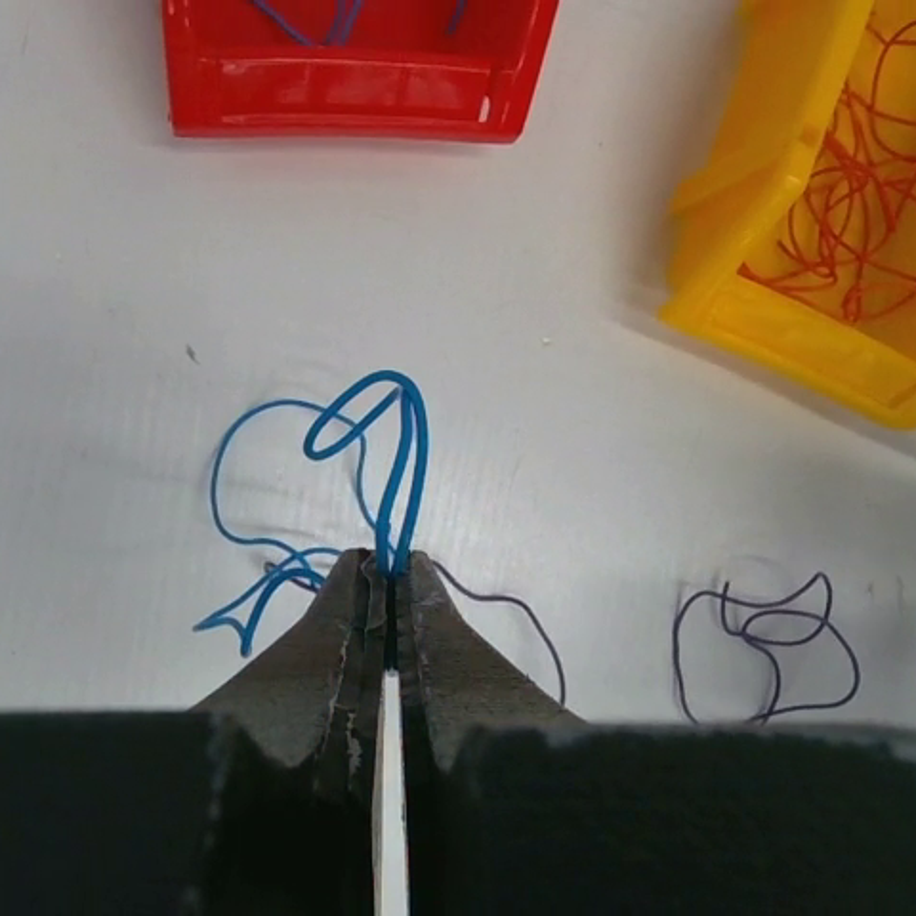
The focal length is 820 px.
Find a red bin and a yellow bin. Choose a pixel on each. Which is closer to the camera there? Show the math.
Red bin: at (428, 77), depth ≈ 26.6 cm
Yellow bin: at (894, 363), depth ≈ 30.9 cm
Comparison: 26.6 < 30.9
Closer: red bin
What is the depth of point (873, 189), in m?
0.350
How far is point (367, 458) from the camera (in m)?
0.314
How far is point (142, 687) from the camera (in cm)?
29.7
